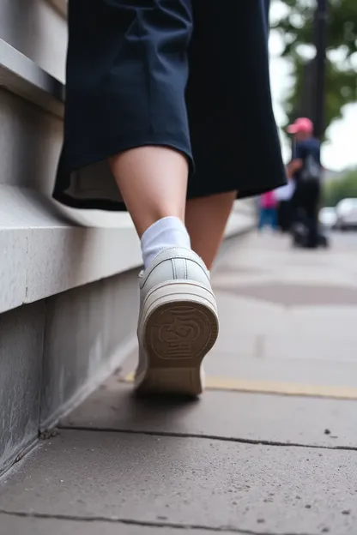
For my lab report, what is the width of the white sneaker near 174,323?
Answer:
roughly 0.3 ft
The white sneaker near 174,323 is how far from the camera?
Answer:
roughly 4.8 ft
